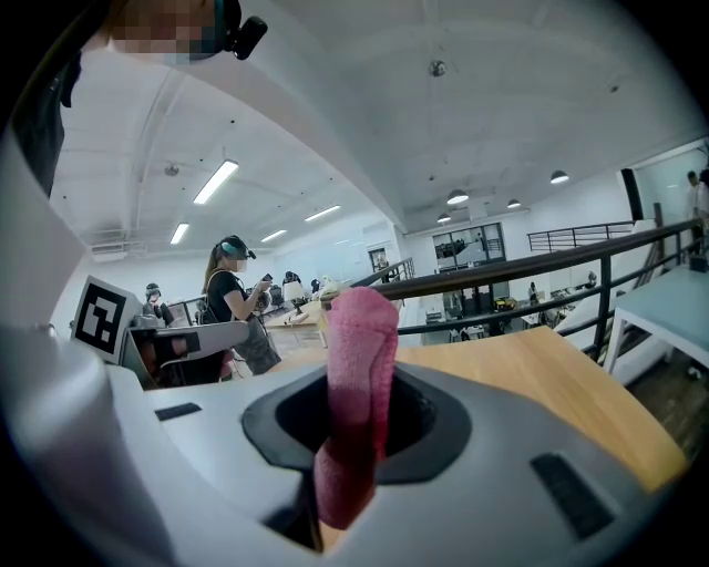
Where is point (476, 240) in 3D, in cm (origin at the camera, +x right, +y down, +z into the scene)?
(431.5, -129.3, 527.5)

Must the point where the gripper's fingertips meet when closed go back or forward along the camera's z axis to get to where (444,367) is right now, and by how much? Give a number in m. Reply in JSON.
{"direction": "forward", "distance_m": 0.359}

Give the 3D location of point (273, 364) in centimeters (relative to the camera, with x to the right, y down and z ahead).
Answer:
(-62.6, 65.0, 105.6)

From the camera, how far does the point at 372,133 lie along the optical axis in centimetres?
243.3

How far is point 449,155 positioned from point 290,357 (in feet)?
15.390

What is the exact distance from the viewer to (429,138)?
2.601 metres

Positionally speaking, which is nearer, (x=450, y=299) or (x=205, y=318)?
(x=205, y=318)

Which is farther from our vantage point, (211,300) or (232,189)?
(232,189)

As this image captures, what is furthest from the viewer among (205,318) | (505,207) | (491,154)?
(505,207)

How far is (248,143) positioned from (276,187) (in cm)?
164.0

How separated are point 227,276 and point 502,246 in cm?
737.4

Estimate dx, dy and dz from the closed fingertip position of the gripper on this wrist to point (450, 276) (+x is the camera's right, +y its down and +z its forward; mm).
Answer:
(389, -53, 538)

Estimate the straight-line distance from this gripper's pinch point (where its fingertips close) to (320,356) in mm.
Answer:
718

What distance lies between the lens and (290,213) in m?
5.135

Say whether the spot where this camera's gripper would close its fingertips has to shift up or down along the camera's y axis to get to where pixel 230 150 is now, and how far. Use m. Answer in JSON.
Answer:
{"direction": "up", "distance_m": 2.216}

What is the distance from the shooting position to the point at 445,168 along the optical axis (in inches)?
143.45

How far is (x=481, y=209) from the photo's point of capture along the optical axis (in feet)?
15.652

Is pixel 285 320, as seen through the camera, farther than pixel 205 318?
Yes

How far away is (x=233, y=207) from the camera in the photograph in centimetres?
379.1

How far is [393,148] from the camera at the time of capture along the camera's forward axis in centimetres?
290.7

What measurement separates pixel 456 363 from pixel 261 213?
591.8 centimetres

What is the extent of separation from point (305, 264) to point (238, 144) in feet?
13.721

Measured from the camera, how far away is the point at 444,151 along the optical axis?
9.686 feet

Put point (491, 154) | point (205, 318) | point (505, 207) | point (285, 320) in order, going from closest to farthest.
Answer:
point (205, 318) → point (285, 320) → point (491, 154) → point (505, 207)

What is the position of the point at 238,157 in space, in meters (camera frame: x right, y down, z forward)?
(-2.196, -2.172, 2.271)

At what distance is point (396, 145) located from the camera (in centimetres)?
280.6

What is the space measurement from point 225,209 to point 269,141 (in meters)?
2.721
